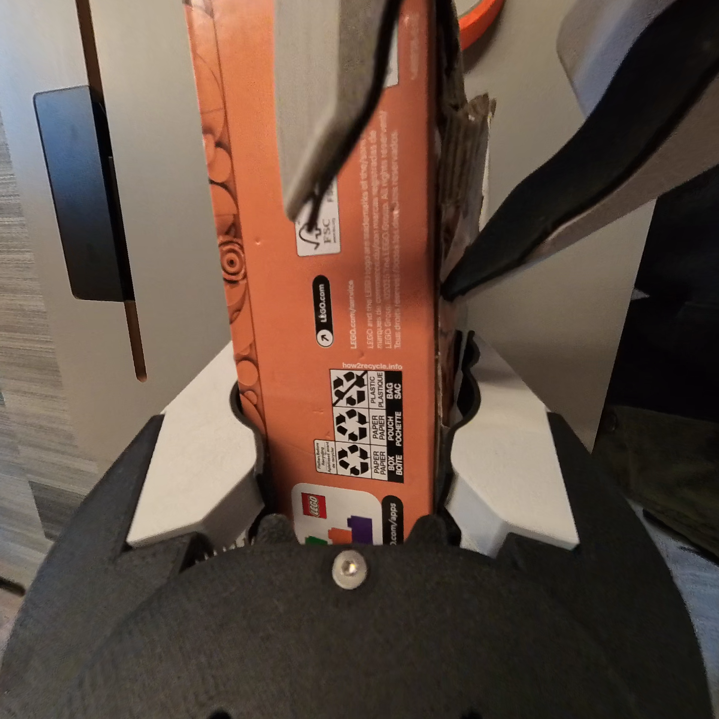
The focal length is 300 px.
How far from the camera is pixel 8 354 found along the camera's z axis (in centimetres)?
167.9

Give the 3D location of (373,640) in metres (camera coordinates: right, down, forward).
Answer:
(0.002, 0.040, 0.043)

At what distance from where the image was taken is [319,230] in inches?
2.84

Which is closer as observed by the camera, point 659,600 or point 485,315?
point 659,600

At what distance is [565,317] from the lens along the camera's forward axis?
0.962ft

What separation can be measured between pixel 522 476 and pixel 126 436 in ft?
1.969

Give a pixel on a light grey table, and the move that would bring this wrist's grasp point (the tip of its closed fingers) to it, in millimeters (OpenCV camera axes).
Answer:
[155,194], offset (-251, -189, 220)

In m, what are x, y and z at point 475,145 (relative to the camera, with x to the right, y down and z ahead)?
(0.029, -0.054, 0.076)

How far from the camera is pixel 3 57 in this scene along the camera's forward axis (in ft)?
1.248

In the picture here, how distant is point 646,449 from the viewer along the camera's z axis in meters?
0.240

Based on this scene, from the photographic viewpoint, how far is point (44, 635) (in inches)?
1.83

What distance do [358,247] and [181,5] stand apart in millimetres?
457

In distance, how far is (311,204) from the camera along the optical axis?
6.8 centimetres

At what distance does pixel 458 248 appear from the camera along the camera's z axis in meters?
0.081

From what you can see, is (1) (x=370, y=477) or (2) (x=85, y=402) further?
(2) (x=85, y=402)

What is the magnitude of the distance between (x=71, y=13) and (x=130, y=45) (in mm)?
87

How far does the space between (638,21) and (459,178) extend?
0.037m

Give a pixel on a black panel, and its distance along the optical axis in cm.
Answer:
[81,194], 39.9 cm

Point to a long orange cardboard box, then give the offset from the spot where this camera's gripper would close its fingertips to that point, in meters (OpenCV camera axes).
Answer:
(330, 311), offset (-0.007, 0.002, -0.076)

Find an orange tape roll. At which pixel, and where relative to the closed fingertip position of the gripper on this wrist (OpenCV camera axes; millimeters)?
(478, 23), offset (96, -253, 87)

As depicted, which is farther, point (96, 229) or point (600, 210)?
point (96, 229)
